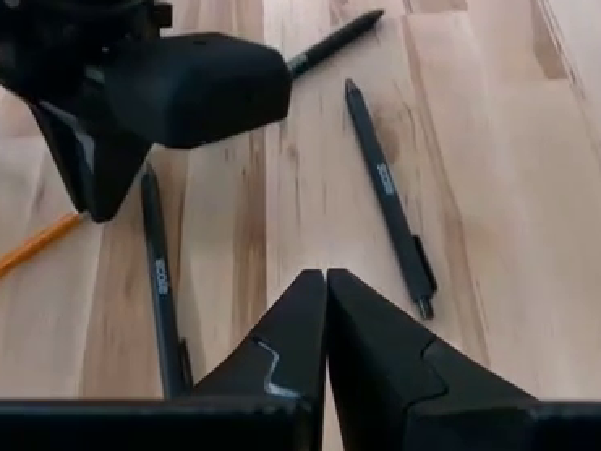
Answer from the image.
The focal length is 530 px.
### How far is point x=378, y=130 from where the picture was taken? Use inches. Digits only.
11.6

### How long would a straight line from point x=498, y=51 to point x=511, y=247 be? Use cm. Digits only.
13.0

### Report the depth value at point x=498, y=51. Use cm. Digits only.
31.5

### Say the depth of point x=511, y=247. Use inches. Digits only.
10.1

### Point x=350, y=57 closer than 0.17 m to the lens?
no

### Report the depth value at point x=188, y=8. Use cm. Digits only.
35.1

